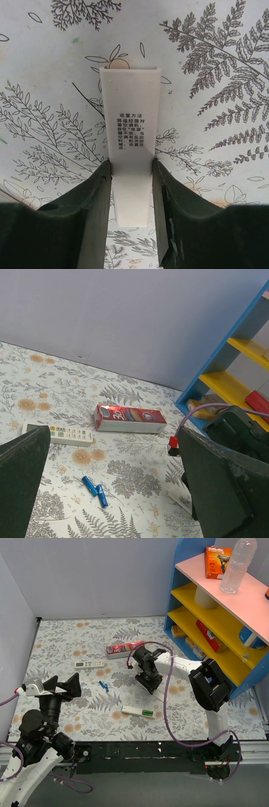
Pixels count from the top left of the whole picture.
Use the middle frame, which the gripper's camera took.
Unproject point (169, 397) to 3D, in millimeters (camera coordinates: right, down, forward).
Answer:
(126, -21, 815)

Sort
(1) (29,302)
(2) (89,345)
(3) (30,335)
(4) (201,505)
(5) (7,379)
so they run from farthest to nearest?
(2) (89,345) → (3) (30,335) → (1) (29,302) → (5) (7,379) → (4) (201,505)

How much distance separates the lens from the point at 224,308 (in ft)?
2.432

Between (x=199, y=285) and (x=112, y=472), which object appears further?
(x=199, y=285)

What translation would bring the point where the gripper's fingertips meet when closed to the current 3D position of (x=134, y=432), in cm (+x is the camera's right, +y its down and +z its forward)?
(1.2, 5.9, 44.2)

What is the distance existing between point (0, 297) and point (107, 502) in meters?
0.597

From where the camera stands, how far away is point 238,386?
0.771 m

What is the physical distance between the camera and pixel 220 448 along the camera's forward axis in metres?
0.106

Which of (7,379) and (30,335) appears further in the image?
(30,335)

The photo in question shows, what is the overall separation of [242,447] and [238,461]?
1.030 ft

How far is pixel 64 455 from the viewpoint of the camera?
444 millimetres

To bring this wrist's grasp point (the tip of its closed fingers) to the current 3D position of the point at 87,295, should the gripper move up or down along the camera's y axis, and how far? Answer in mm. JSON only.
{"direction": "up", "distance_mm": 329}

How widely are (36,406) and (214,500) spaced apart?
19.24 inches

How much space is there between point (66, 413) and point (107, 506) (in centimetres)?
24.0

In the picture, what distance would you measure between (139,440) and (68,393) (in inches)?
9.12

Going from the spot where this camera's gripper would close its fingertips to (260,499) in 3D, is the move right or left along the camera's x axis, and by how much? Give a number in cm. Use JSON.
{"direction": "right", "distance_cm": 5.2}

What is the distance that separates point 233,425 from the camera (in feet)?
1.216

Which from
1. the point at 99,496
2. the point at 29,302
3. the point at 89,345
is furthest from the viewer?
the point at 89,345

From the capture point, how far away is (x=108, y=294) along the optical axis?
632 mm

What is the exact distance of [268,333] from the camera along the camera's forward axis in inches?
32.11

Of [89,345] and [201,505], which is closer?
[201,505]

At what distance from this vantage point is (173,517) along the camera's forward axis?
1.499ft

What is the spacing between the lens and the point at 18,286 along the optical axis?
56.6cm

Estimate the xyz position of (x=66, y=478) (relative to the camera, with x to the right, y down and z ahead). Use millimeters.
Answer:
(-131, 144, 411)

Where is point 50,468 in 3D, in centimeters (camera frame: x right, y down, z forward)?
(-16.2, 12.5, 41.1)

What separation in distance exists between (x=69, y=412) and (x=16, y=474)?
45.7 cm

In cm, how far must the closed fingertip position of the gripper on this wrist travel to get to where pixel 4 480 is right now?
7.5
